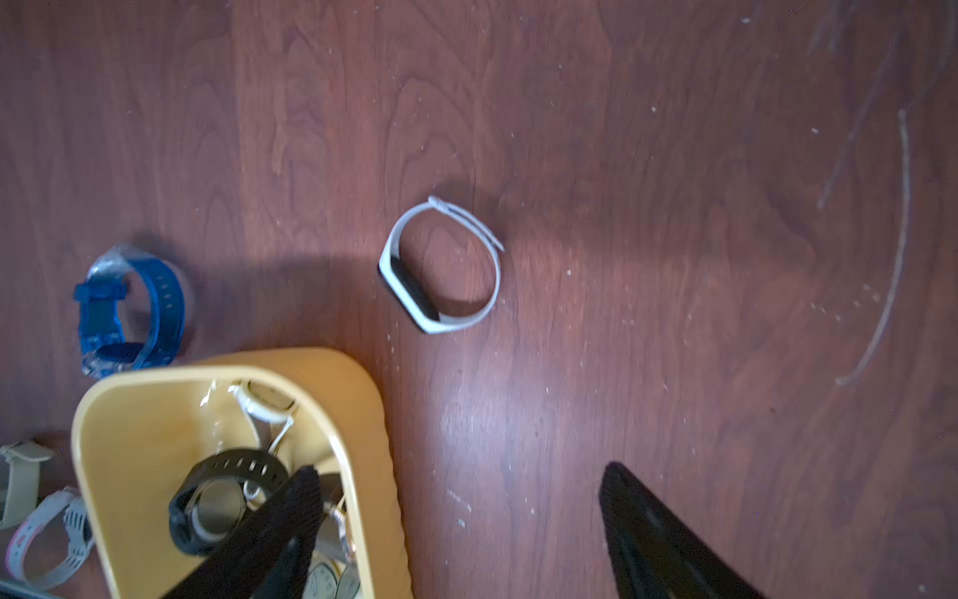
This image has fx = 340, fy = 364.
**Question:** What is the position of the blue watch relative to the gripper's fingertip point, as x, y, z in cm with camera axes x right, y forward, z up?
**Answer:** (-22.7, 12.2, 1.4)

